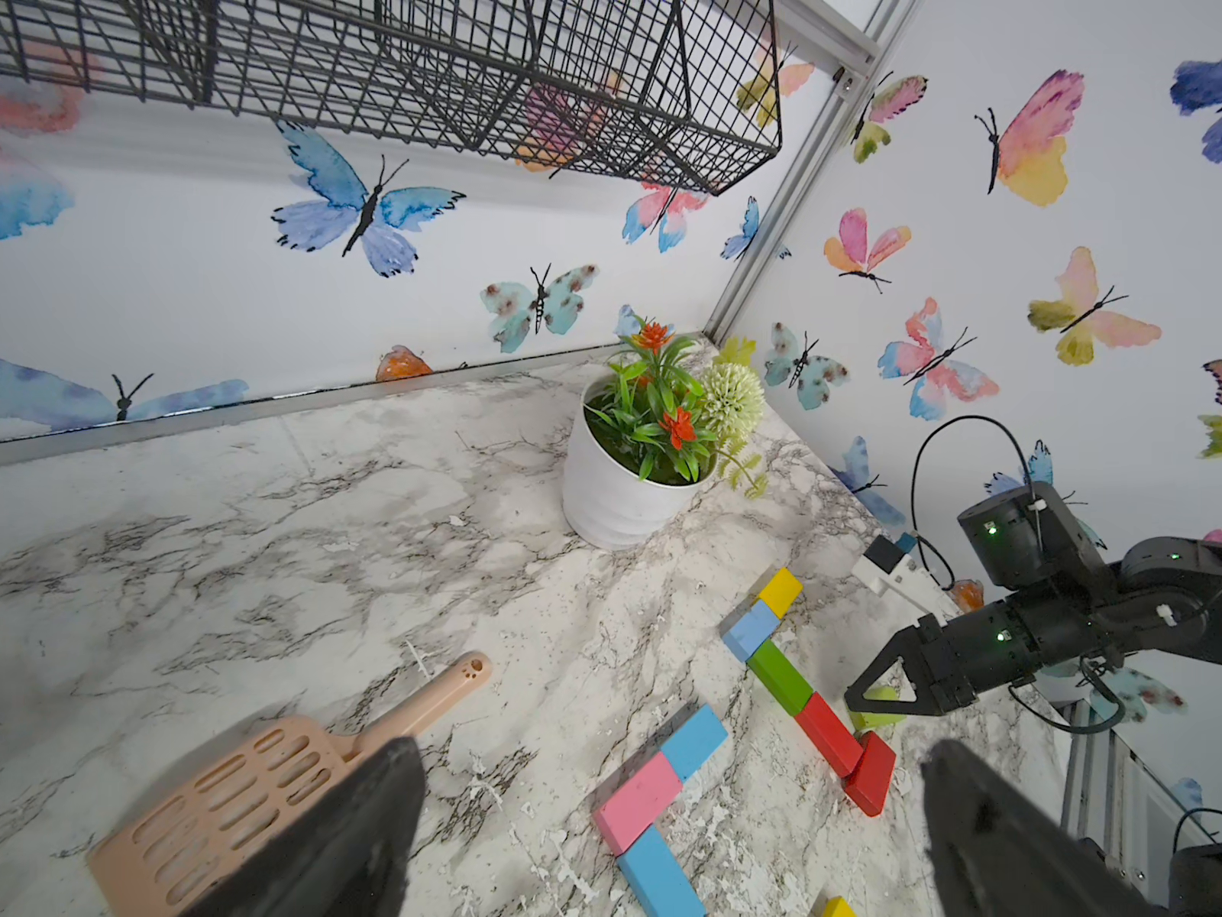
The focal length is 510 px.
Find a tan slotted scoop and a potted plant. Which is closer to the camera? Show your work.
Tan slotted scoop: at (202, 832), depth ≈ 24.5 cm
Potted plant: at (660, 425), depth ≈ 38.8 cm
Comparison: 24.5 < 38.8
Answer: tan slotted scoop
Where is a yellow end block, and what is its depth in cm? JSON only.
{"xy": [782, 590], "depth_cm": 53.9}
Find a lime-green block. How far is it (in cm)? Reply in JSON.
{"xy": [772, 666], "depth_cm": 47.0}
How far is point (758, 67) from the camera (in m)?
0.544
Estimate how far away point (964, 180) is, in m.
0.638
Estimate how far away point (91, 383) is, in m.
0.359
